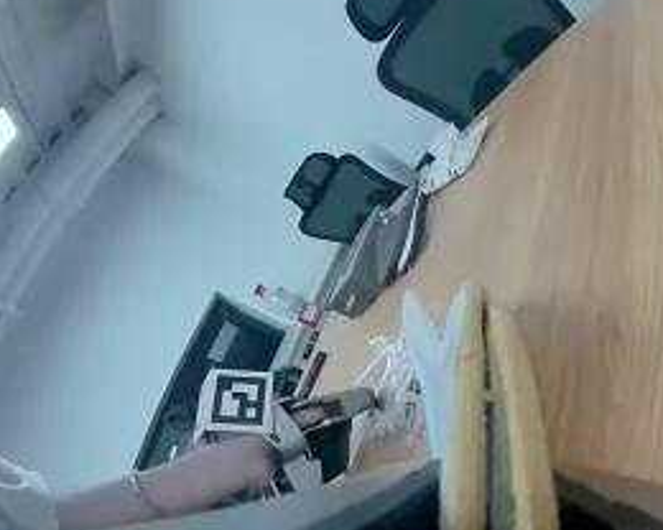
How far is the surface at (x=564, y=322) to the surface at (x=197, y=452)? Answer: 0.36 m
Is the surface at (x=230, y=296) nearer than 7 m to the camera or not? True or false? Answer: true
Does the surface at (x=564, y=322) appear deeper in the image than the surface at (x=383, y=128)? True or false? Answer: false
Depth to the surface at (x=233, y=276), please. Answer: 3.21 m
